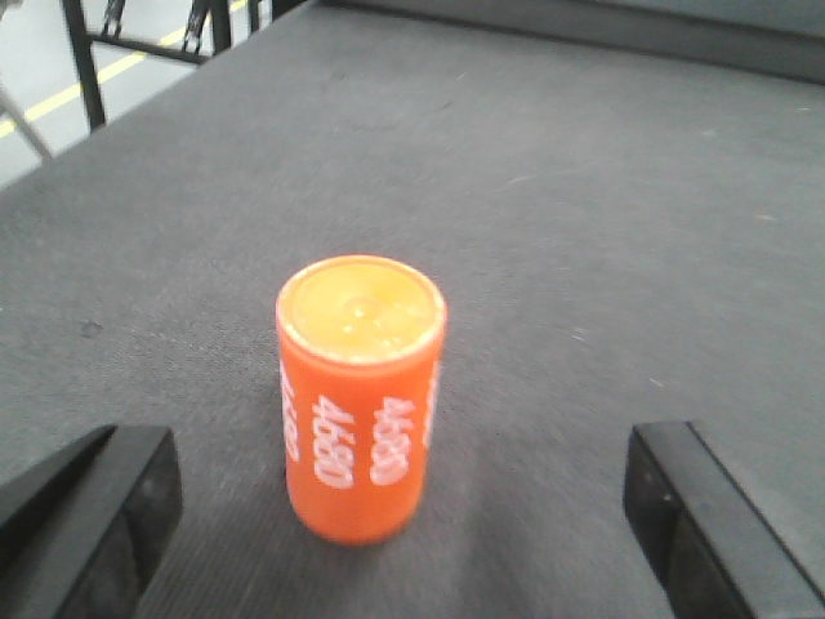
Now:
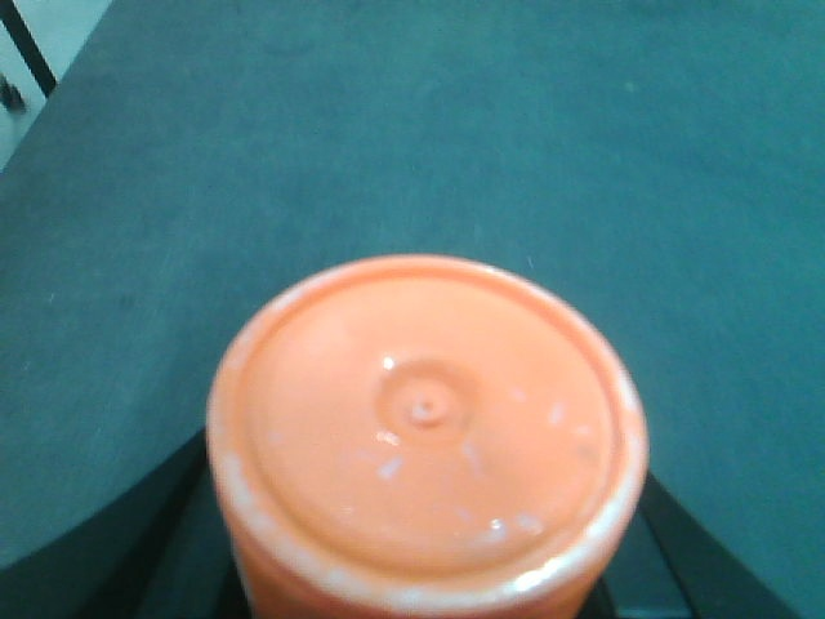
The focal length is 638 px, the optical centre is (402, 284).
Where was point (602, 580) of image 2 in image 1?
on the gripper
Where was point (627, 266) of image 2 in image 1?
[723, 398]
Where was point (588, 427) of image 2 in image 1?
moved
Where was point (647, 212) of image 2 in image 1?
[745, 337]
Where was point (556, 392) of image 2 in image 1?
moved
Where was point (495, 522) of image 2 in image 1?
moved
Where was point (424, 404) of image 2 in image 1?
moved
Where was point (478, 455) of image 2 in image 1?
moved
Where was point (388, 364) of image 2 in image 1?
moved
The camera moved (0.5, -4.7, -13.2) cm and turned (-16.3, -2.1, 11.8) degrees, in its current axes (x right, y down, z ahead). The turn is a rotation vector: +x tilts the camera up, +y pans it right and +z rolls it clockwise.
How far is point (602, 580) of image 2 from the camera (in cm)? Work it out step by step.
Same point in image 1: it moves with the camera, so can't triangulate
Depth by eye ≈ 7.7 cm
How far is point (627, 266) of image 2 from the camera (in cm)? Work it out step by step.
Same point in image 1: (723, 398)
Lens distortion: small
Without the rotation = (723, 398) rotated by (16.3, 2.1, -11.8) degrees = (753, 144)
Parallax in x = 753 - 627 = 126 px
Pixels from centre = 753 - 402 = 351 px
Depth = (focal length · move right - pixels from centre · move ahead) / parallax = (638 · 0.5 - 351 · (-13.2)) / 126 = (319 - (-4633.2)) / 126 = 4952.2 / 126 = 39.3 cm
